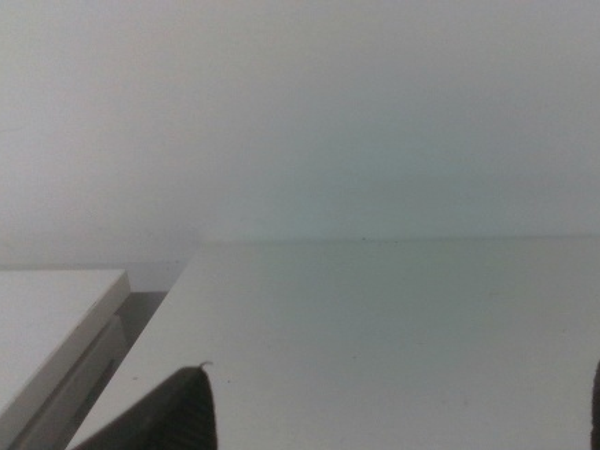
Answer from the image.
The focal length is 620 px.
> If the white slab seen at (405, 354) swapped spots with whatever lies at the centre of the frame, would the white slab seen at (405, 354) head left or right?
left
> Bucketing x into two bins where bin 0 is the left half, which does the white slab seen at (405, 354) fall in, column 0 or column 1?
column 1
